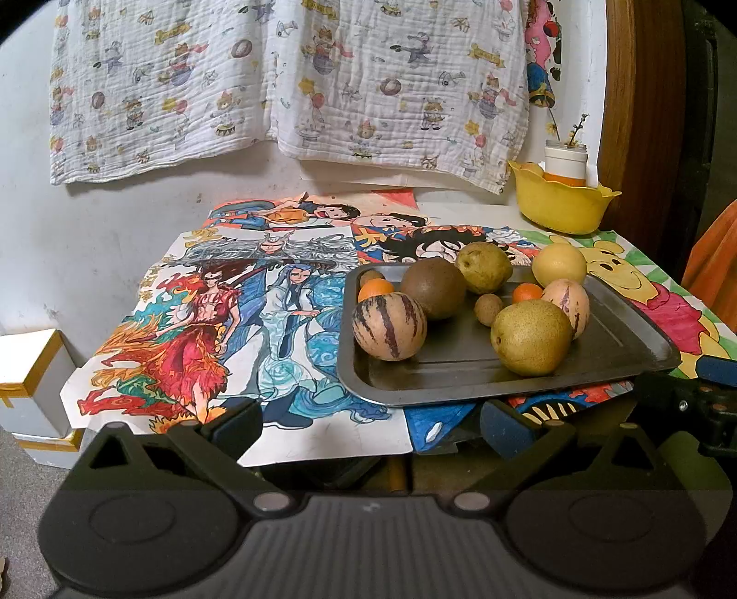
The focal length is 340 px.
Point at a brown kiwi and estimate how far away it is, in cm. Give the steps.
Position in the image: (433, 288)
Opposite edges: (413, 263), (459, 310)
Apparent size = √((459 − 413)² + (310 − 263)²) = 66 px
True size ≈ 5.6 cm
Depth = focal length × true size / apparent size = 340 × 5.6 / 66 = 28.8 cm
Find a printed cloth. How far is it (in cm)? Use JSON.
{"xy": [286, 79], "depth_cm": 41.7}
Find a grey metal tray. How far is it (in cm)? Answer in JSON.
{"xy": [461, 373], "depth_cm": 23.9}
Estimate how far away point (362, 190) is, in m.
0.60
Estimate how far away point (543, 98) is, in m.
0.52
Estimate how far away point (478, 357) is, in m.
0.26
